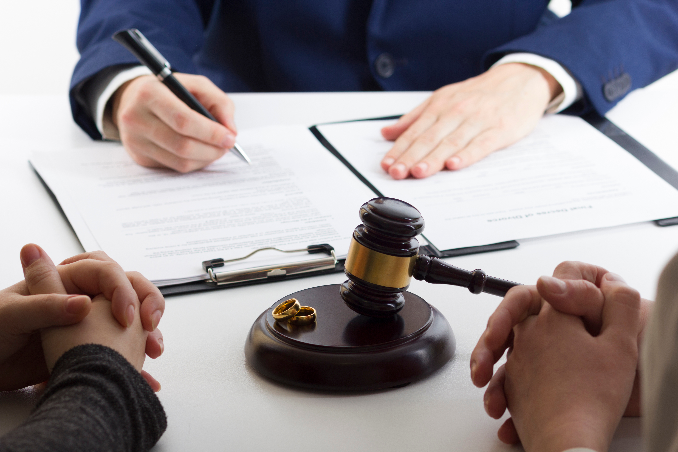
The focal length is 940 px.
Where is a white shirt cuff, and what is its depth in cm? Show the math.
Pixel: (556, 74)
Edge pixels: (508, 53), (578, 99)
Span in the image = √((578 - 508)² + (99 - 53)²) = 84 px
Actual span ≈ 7.2 cm
Depth = focal length · actual span / span in the image = 940 · 7.2 / 84 = 80.6 cm
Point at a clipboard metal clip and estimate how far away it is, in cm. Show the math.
Pixel: (272, 269)
Edge pixels: (208, 274), (335, 257)
Span in the image = √((335 - 208)² + (274 - 257)²) = 128 px
Actual span ≈ 7.6 cm
Depth = focal length · actual span / span in the image = 940 · 7.6 / 128 = 55.8 cm
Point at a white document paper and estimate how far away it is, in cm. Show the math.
Pixel: (209, 205)
Edge pixels: (63, 207), (372, 196)
Span in the image = √((372 - 63)² + (207 - 196)²) = 309 px
Actual span ≈ 21.0 cm
Depth = focal length · actual span / span in the image = 940 · 21.0 / 309 = 63.9 cm
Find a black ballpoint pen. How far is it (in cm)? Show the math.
Pixel: (165, 73)
Edge pixels: (122, 30), (251, 164)
Span in the image = √((251 - 122)² + (164 - 30)²) = 186 px
Actual span ≈ 13.7 cm
Depth = focal length · actual span / span in the image = 940 · 13.7 / 186 = 69.2 cm
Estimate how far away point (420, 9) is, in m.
0.882
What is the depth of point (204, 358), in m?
0.495
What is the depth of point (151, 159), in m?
0.705
